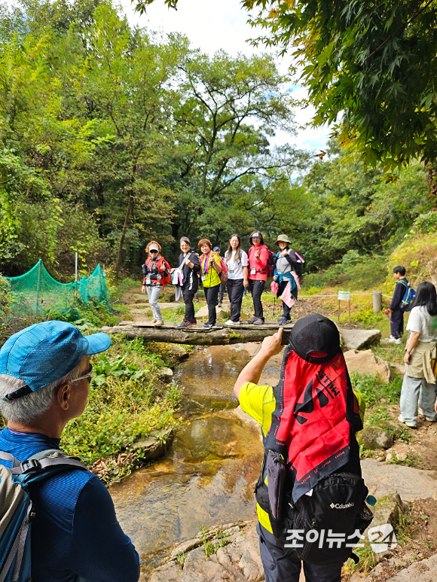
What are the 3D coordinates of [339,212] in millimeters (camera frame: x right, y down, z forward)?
(8141, -5275, 21953)

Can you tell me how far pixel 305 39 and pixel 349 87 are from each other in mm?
1596

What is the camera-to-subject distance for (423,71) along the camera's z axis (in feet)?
7.27

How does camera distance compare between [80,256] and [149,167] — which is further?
[149,167]

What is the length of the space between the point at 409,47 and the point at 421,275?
952 cm

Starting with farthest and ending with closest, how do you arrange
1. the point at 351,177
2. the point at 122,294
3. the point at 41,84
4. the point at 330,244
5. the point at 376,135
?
the point at 330,244 → the point at 351,177 → the point at 122,294 → the point at 41,84 → the point at 376,135

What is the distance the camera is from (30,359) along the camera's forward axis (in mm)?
1148

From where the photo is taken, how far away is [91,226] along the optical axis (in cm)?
1475

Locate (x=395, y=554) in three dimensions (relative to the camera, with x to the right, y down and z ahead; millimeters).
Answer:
(1317, 1957, 2420)

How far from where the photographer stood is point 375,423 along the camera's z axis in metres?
4.66

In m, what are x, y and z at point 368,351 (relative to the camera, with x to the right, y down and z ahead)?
(3.11, 1.25, 6.74)

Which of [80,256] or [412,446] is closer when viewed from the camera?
[412,446]

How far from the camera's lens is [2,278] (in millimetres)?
6062

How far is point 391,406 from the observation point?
525cm

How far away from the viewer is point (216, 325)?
730 centimetres

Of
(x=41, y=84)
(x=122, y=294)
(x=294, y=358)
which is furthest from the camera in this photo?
(x=122, y=294)

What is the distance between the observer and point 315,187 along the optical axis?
84.9ft

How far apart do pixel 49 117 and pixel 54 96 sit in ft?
4.10

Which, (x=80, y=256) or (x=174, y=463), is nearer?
(x=174, y=463)

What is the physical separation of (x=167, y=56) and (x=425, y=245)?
590 inches

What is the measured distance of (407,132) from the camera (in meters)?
2.46

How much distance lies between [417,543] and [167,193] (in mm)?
17318

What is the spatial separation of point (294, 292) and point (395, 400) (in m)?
2.62
